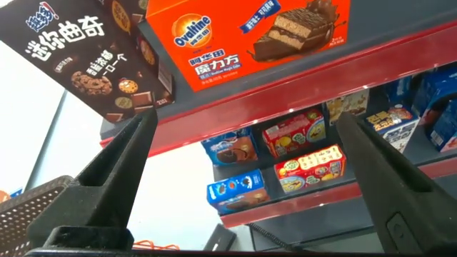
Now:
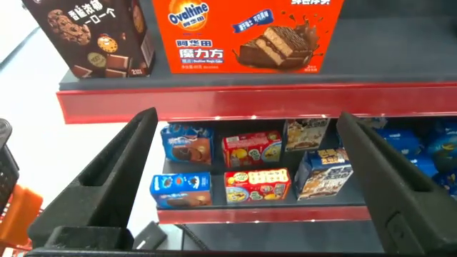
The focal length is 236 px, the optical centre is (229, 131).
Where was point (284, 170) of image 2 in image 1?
[335, 147]
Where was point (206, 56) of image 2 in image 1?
[222, 65]
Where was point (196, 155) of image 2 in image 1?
[241, 154]
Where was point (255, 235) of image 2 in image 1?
[323, 216]
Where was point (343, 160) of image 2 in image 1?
[399, 120]
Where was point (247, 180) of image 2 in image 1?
[299, 167]
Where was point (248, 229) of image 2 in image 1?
[313, 212]
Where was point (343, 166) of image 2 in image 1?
[401, 126]
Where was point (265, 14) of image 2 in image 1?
[270, 4]
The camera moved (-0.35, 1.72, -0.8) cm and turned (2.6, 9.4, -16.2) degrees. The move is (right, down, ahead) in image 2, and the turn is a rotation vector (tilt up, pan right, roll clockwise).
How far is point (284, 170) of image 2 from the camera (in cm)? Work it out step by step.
Match in image 1: (335, 147)
Lens distortion: small
Corrected for the turn = (335, 147) rotated by (-2.6, -9.4, 16.2) degrees = (283, 179)
Parallax in y = 179 - 170 = 9 px, too small to triangulate
Estimated depth ≈ 52.1 cm
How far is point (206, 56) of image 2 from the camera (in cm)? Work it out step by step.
Match in image 1: (222, 65)
Lens distortion: small
Corrected for the turn = (222, 65) rotated by (-2.6, -9.4, 16.2) degrees = (201, 71)
Parallax in y = 71 - 56 = 15 px
Pixels from centre = 71 - 131 = -60 px
Depth = (focal length * move down - pixels from centre * move ahead) / parallax = (236 * 1.72 - (-60) * (-0.8)) / 15 = (405.92 - 48) / 15 = 357.92 / 15 = 23.9 cm
